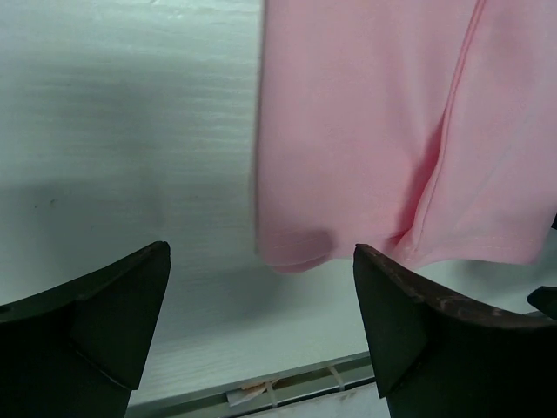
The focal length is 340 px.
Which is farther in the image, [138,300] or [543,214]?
[543,214]

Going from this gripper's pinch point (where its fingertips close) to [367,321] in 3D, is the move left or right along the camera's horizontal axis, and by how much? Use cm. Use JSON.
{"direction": "right", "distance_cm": 4.1}

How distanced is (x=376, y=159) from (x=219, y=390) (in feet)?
0.564

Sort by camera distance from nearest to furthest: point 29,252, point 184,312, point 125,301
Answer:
point 125,301 → point 29,252 → point 184,312

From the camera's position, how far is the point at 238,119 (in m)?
0.142

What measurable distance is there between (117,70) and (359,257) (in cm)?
11.5

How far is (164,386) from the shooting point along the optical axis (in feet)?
0.655

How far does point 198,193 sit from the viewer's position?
0.151 meters

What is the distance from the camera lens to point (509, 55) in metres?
0.170

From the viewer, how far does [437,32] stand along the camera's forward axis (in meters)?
0.152

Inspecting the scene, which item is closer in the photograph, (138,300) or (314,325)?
(138,300)

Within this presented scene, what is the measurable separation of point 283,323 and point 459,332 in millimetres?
153

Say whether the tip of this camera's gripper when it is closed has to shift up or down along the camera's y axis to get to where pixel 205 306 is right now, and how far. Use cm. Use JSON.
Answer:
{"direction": "down", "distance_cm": 3.4}

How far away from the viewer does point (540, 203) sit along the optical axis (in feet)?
0.747

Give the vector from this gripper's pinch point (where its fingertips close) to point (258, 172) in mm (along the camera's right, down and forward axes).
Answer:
(-1, -35, 6)

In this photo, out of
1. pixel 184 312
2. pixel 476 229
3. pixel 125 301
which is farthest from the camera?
pixel 476 229

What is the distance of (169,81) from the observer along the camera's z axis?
12.7 cm

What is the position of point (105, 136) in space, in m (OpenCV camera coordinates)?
(-0.063, -0.029, 0.128)

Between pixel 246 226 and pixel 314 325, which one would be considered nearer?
pixel 246 226

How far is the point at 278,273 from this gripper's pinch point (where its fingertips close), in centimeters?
4.2

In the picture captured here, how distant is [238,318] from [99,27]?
0.495 feet

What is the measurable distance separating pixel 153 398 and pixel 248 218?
0.128 metres

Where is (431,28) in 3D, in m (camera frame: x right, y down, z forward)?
(0.071, -0.082, 0.150)

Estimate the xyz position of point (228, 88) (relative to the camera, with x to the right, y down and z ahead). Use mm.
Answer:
(-17, -49, 135)

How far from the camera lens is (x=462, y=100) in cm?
17.3

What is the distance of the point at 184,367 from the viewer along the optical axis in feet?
0.647
